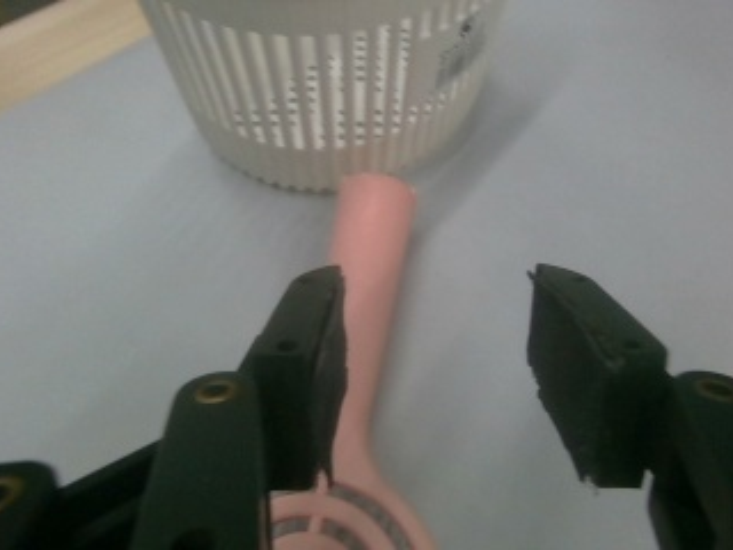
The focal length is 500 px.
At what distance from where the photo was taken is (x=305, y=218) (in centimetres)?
21.7

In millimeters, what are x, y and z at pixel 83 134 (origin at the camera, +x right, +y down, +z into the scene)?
(-133, -66, 240)

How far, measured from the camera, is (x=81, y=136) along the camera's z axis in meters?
0.239

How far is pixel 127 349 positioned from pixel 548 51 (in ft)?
0.863

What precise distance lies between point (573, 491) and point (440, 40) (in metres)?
0.160

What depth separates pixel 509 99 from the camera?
257 mm

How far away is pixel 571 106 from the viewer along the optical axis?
0.838ft

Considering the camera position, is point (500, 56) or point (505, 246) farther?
point (500, 56)

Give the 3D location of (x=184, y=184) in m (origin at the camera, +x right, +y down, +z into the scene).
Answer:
(-0.081, -0.040, 0.226)

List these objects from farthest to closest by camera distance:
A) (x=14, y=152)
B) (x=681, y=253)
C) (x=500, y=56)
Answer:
(x=500, y=56) > (x=14, y=152) > (x=681, y=253)

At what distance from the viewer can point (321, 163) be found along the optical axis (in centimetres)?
20.3

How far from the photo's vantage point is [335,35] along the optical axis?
0.150 metres

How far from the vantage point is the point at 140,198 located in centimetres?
22.1

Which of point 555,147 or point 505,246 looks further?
point 555,147

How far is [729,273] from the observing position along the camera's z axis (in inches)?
8.07

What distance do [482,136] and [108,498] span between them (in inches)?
8.73

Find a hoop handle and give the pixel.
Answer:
(372, 289)

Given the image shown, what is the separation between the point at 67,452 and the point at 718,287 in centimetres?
25.5
